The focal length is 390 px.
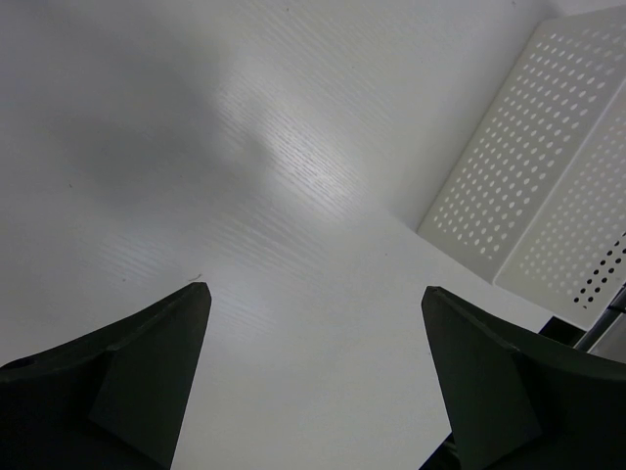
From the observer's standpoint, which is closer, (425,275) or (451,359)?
(451,359)

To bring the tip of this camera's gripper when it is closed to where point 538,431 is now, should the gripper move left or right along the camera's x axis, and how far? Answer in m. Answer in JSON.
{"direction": "right", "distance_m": 0.043}

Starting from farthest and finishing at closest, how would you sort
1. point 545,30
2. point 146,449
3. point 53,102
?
point 545,30, point 53,102, point 146,449

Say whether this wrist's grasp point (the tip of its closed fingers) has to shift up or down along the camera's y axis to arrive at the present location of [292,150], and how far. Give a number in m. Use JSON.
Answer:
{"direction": "up", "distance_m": 0.088}

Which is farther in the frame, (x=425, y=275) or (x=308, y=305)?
(x=425, y=275)

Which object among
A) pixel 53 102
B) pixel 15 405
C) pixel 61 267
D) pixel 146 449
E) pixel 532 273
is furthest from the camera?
pixel 532 273

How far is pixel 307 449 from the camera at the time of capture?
40.1 centimetres

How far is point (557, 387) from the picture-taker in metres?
0.065

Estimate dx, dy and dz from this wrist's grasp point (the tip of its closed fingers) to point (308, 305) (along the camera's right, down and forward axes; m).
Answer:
(-0.007, 0.035, 0.188)

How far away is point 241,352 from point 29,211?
18.9 cm

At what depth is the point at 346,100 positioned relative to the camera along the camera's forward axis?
0.932 feet

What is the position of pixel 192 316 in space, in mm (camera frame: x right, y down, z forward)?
(-43, 26, 129)

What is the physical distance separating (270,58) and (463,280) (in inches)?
10.47

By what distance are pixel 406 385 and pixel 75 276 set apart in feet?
1.064

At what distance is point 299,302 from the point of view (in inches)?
13.11

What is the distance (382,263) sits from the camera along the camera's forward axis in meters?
0.343

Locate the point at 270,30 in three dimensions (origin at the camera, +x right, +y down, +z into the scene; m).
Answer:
(-0.033, -0.138, 0.253)

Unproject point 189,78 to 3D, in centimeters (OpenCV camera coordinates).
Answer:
(-8.5, -10.5, 24.9)

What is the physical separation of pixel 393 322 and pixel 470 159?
165 mm

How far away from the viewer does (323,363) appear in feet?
1.196

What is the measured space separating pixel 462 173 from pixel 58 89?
0.958ft

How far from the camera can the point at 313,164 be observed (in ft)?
0.963

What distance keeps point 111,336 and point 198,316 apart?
45 mm

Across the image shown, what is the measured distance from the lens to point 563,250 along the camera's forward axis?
34.2 centimetres

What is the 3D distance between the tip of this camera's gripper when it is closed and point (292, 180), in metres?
0.160

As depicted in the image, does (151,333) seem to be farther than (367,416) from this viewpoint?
No

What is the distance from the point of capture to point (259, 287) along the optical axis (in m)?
0.317
